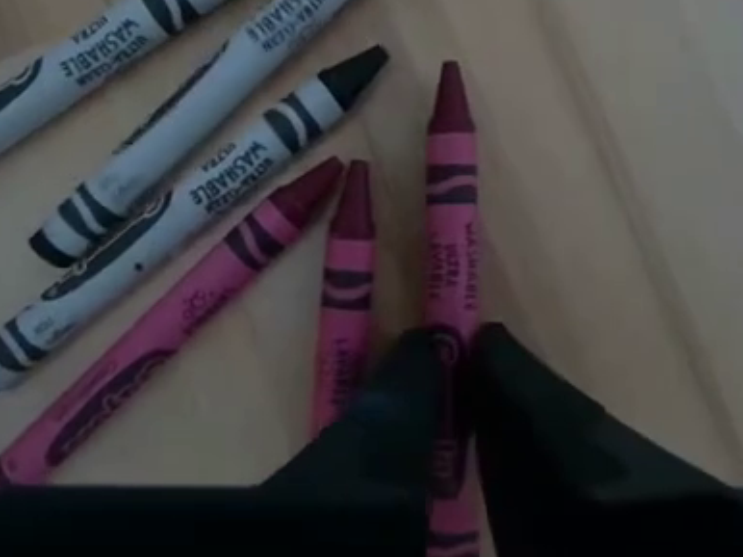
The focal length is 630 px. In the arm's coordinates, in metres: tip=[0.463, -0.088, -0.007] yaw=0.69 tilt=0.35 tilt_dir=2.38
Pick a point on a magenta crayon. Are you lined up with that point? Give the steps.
Magenta crayon: at (343, 344)
Spot straight below the gripper: (447, 353)
Gap right in the image ≈ -0.017 m
Gap up in the image ≈ 0.003 m
Image right, in the arm's axes = (cos(yaw), sin(yaw)) = (cos(0.69), sin(0.69)) = (0.771, 0.637)
Image up, in the arm's axes = (-sin(yaw), cos(yaw)) = (-0.637, 0.771)
Move = gap right · image right + gap up · image up = -0.017 · (0.771, 0.637) + 0.003 · (-0.637, 0.771) = (-0.015, -0.009) m
Goal = tip + move = (0.463, -0.088) + (-0.015, -0.009) = (0.448, -0.097) m
Distance to move = √((-0.015)² + (-0.009)²) = 0.017 m
Lined up (within 0.02 m)? 0.017 < 0.02, so yes
